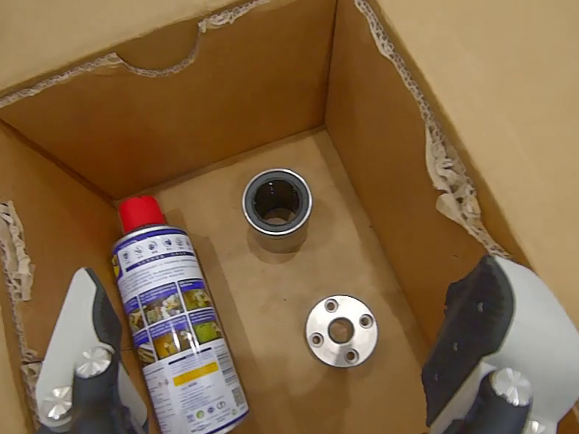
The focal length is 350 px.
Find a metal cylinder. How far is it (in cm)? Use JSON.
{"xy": [276, 197], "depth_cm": 29.0}
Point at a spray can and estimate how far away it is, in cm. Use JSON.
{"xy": [181, 348], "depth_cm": 24.8}
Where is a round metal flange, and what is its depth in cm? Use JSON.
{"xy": [342, 332], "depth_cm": 29.2}
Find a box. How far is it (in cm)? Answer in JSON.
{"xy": [178, 38], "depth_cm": 20.8}
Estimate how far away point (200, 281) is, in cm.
27.8
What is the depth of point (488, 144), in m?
0.165
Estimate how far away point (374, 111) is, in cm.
23.2
